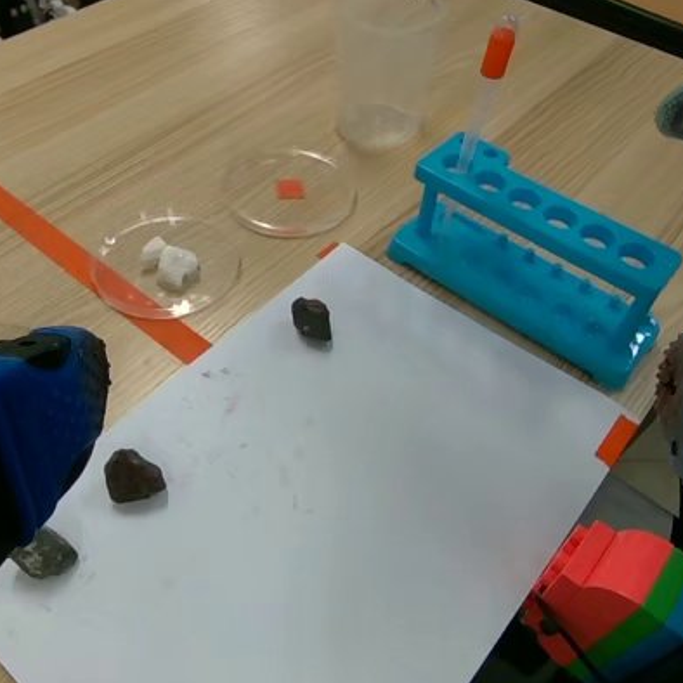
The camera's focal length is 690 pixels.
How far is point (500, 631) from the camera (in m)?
0.298
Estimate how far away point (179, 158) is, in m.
0.501
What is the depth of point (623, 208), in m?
0.487
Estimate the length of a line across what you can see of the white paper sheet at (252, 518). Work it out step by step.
True span ≈ 20.9 cm
Edge pixels: (115, 428), (478, 667)
Span in the image = √((478 − 115)² + (667 − 428)²) = 435 px
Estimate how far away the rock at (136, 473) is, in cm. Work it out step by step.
True span ≈ 2.4 cm
Edge pixels: (107, 478), (160, 470)
Span in the image = √((160 − 107)² + (478 − 470)²) = 54 px
Depth = focal length × true span ÷ span in the image = 690 × 2.4 ÷ 54 = 30.7 cm
